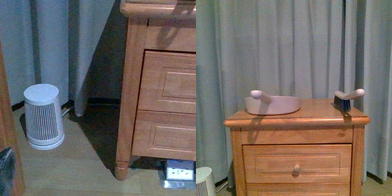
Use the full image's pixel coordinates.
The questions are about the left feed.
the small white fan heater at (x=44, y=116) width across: 117 millimeters
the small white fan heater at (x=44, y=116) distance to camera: 830 millimeters
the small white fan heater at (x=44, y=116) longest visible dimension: 221 millimeters
